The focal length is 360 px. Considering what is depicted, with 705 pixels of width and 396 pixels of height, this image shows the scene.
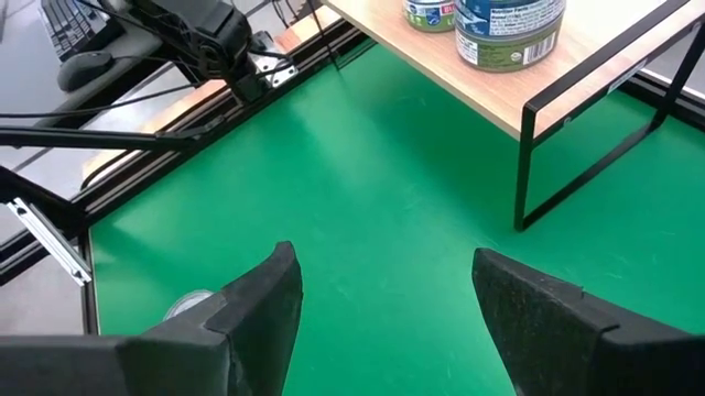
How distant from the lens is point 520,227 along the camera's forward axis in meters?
0.37

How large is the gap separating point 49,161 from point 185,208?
38.8cm

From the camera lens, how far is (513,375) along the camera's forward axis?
0.09 meters

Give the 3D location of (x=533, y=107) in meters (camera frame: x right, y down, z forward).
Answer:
(0.115, -0.061, 0.233)

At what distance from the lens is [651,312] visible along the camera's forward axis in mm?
305

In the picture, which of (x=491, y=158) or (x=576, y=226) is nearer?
(x=576, y=226)

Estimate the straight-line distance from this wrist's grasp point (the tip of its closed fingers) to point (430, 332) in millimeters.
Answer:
273

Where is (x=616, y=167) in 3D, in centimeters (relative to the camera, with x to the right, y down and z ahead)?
(27.8, -3.5, 38.0)

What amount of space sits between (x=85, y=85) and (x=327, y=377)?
760 mm

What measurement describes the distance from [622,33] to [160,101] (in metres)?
0.77

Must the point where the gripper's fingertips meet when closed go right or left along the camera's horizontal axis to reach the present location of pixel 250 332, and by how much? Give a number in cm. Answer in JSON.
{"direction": "left", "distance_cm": 3.0}

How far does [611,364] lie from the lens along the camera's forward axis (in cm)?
5.7

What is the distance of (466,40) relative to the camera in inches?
11.50

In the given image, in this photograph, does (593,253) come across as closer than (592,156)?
Yes

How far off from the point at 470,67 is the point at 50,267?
68.2 centimetres

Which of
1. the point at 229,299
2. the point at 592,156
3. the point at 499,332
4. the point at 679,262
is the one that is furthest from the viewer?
the point at 592,156

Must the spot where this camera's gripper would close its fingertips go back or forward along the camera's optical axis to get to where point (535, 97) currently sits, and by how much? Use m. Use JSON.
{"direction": "forward", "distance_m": 0.127}

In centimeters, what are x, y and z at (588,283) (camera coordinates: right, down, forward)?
(21.6, 7.8, 33.1)

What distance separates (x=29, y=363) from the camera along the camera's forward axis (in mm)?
35

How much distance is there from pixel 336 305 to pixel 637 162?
358 mm

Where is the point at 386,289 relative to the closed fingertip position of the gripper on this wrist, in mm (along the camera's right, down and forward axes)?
(20, 79, 277)

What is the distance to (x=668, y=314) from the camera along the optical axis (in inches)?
11.86

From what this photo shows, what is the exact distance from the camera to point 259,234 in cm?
47.8

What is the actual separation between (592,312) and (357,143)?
458 mm

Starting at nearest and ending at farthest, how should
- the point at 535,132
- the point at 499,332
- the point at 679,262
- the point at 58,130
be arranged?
1. the point at 499,332
2. the point at 535,132
3. the point at 679,262
4. the point at 58,130

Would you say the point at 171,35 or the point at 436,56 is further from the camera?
the point at 171,35

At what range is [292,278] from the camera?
3.55 inches
